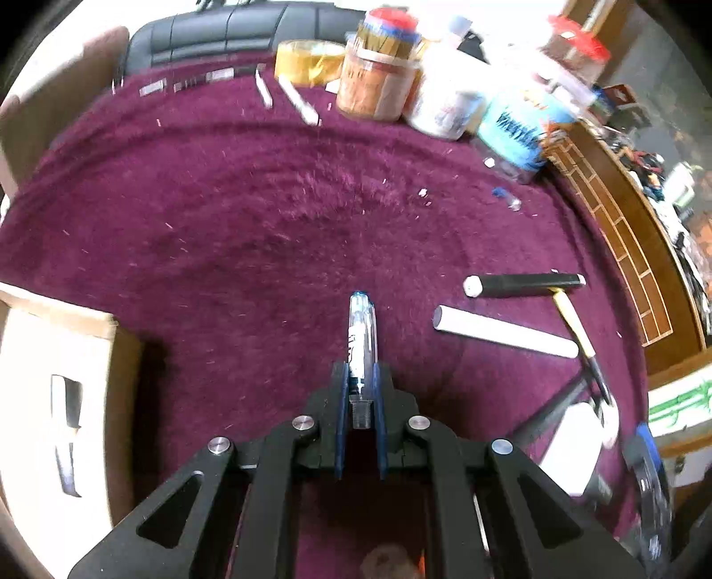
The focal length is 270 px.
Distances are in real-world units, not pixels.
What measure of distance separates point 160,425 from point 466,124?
389 mm

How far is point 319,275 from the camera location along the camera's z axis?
16.0cm

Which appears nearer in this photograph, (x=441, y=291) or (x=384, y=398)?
(x=384, y=398)

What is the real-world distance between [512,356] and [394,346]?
9.1 centimetres

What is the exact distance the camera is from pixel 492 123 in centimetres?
23.5

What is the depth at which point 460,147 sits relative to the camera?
10.67 inches

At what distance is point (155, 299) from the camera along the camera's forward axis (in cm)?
12.9

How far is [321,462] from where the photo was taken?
6.4 centimetres

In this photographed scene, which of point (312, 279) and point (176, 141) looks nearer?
point (312, 279)

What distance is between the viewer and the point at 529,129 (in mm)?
205

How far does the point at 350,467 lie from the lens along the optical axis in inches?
4.71

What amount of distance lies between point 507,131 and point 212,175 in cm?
29.7

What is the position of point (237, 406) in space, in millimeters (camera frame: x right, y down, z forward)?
(-60, 52, 119)

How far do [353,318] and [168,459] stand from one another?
12.6cm

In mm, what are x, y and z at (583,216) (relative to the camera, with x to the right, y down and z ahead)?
(302, -113, 259)

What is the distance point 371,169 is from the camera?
0.213 meters

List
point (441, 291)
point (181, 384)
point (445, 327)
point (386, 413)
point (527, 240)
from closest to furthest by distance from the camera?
1. point (386, 413)
2. point (181, 384)
3. point (445, 327)
4. point (441, 291)
5. point (527, 240)

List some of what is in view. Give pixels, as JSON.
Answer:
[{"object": "clear pen", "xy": [363, 338]}, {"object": "cardboard box", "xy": [58, 401]}]
